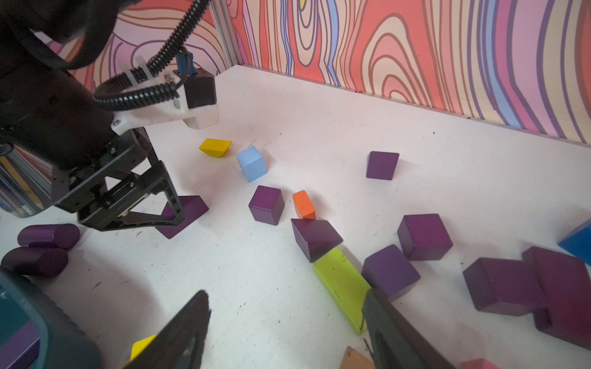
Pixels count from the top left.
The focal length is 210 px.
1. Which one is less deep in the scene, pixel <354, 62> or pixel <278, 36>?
Pixel <354, 62>.
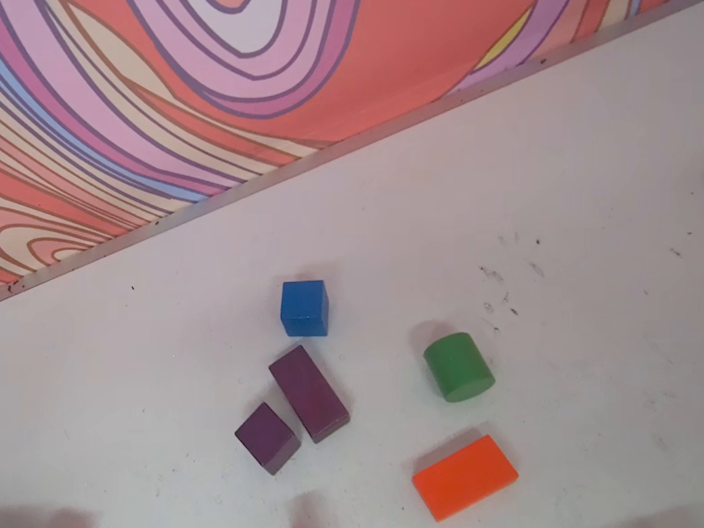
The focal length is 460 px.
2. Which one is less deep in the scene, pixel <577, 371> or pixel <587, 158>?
Pixel <577, 371>.
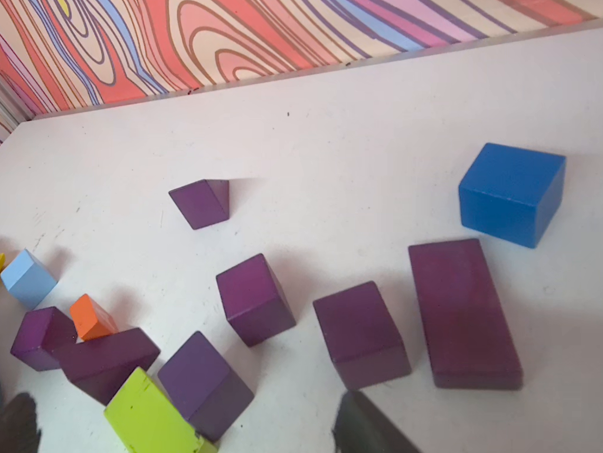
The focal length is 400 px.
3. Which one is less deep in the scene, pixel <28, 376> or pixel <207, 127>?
Pixel <28, 376>.
